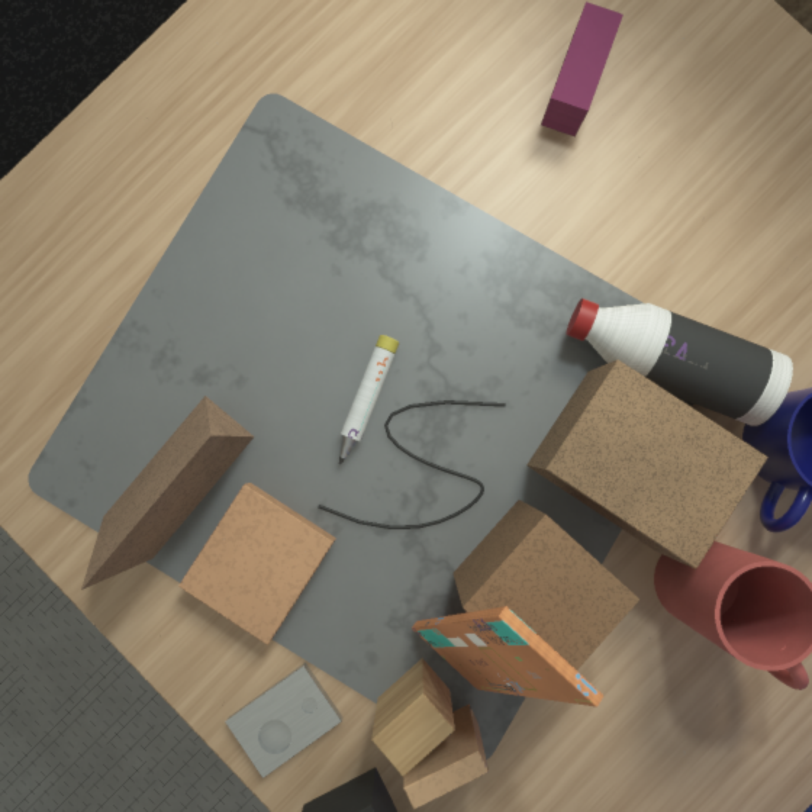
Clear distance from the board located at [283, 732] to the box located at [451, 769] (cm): 5.1 cm
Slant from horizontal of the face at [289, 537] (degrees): 0 degrees
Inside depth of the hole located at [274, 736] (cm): 0.7 cm
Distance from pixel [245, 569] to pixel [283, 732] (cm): 13.7 cm
